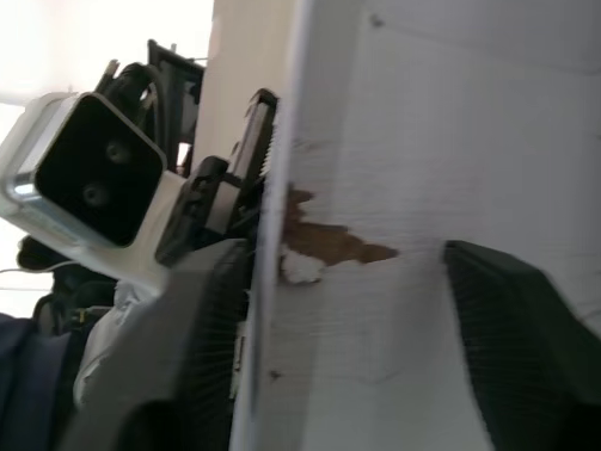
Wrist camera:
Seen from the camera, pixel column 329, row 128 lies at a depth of 9.3 cm.
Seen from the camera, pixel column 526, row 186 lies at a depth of 10.6 cm.
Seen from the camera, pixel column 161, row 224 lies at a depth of 17.5 cm.
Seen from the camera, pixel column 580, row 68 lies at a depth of 10.5 cm.
